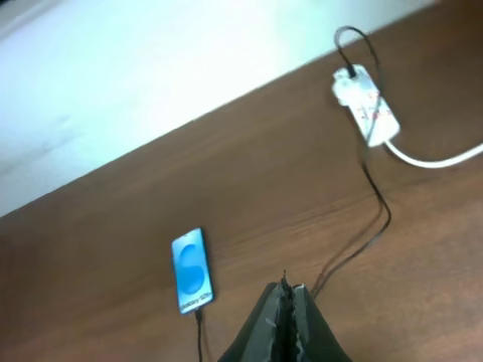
How much length does the phone have in cm? Just the number. 15.3
